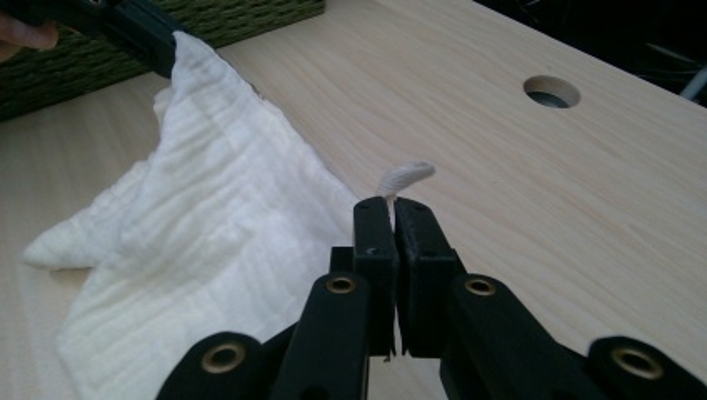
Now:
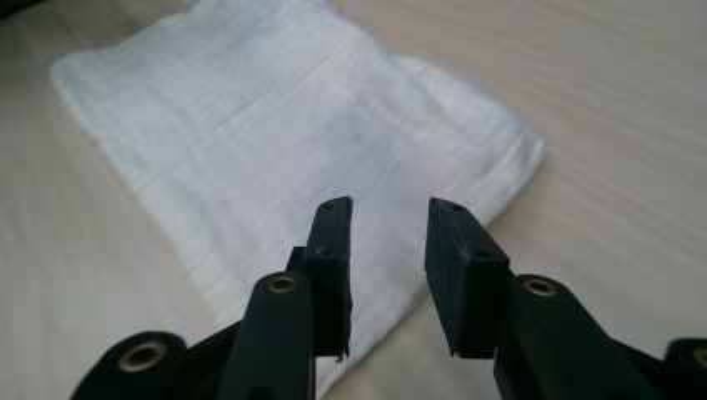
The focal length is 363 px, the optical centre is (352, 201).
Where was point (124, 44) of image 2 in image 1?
[117, 177]
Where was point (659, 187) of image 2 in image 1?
out of view
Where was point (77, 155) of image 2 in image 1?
[39, 329]
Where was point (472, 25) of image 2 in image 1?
[478, 210]
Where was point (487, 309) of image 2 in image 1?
on the gripper
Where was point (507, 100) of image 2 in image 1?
hidden
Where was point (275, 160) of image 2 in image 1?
hidden
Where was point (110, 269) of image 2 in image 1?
out of view
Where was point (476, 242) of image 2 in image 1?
on the gripper
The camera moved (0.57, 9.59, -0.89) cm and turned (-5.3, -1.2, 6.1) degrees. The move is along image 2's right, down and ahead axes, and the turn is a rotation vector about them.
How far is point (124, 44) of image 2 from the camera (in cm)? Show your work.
In image 1: (117, 177)
Lens distortion: small
Corrected for the turn = (117, 177) rotated by (5.3, 1.2, -6.1) degrees = (123, 168)
Shift in y = 168 - 44 = 124 px
Pixels from centre = 168 - 201 = -33 px
Depth = (focal length · move down - pixels from centre · move ahead) / shift = (363 · 9.59 - (-33) · (-0.89)) / 124 = (3481.17 - 29.37) / 124 = 3451.8 / 124 = 27.8 cm
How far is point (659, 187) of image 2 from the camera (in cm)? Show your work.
In image 1: out of view, so can't triangulate
Estimated depth ≈ 17.1 cm
